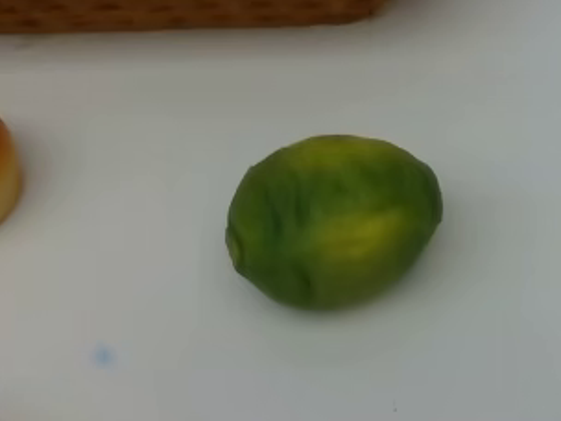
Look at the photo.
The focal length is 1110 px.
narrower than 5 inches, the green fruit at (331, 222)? Yes
